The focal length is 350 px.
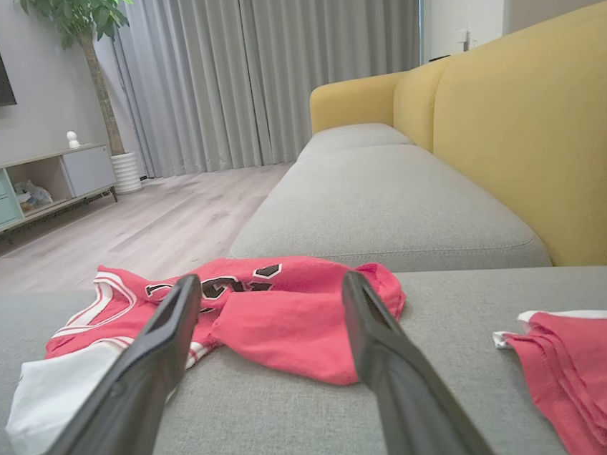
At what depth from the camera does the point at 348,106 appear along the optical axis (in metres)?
2.726

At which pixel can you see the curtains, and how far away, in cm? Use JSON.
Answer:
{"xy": [266, 64], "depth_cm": 345.7}

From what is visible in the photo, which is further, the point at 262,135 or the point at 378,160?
the point at 262,135

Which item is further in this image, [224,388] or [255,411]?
[224,388]

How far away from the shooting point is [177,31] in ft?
11.242

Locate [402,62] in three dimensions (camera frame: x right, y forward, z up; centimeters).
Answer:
(87.3, 335.7, 146.2)

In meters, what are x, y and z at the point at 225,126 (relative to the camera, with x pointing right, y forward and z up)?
(-0.804, 3.679, 1.035)

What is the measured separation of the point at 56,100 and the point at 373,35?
2739mm

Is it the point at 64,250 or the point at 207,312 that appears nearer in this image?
the point at 207,312

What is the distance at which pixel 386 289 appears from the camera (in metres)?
0.352

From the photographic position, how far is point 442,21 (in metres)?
2.507

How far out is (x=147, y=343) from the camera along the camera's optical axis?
7.6cm

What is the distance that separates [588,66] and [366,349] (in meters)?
0.657

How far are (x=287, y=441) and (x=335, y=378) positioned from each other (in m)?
0.055

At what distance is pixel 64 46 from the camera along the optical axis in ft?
9.317

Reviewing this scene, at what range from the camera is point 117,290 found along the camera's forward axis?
441 mm

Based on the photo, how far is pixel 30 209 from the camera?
7.300ft

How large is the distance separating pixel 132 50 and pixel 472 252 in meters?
3.993
